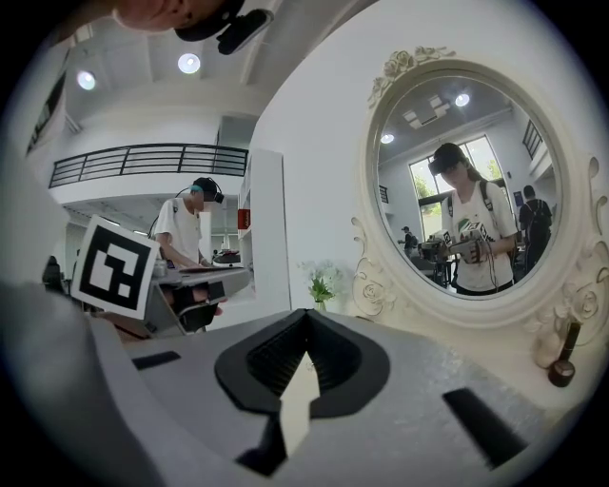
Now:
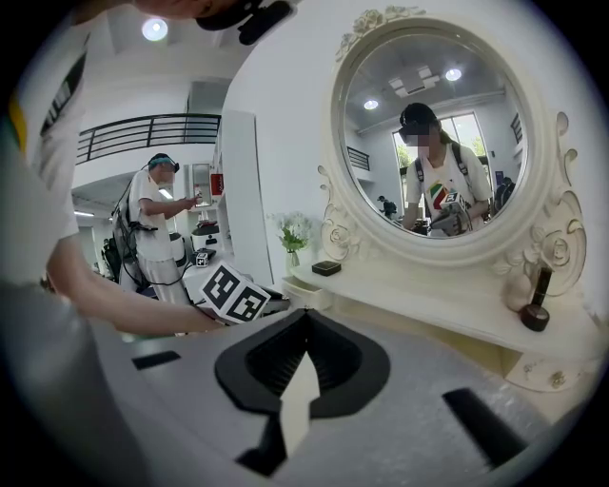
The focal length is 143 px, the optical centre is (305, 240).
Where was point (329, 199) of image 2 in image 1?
[363, 252]
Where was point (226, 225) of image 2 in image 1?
[249, 258]
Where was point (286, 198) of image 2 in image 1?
[314, 242]
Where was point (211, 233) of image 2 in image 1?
[232, 262]
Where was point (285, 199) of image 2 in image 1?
[313, 242]
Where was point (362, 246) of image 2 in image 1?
[397, 304]
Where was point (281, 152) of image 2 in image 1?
[309, 195]
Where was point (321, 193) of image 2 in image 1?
[353, 244]
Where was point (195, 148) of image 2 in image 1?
[223, 179]
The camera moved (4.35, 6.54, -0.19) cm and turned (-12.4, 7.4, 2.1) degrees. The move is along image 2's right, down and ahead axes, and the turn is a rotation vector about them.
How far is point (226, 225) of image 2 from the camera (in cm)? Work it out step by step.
In image 1: (249, 258)
Lens distortion: small
With the camera's turn undone = (249, 258) rotated by (12.4, -7.4, -2.1) degrees = (227, 230)
Parallax in y = 230 - 225 = 5 px, too small to triangulate
Depth by eye ≈ 144.1 cm
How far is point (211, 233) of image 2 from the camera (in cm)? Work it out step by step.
In image 1: (232, 262)
Lens distortion: too large to triangulate
Depth by eye ≈ 194.4 cm
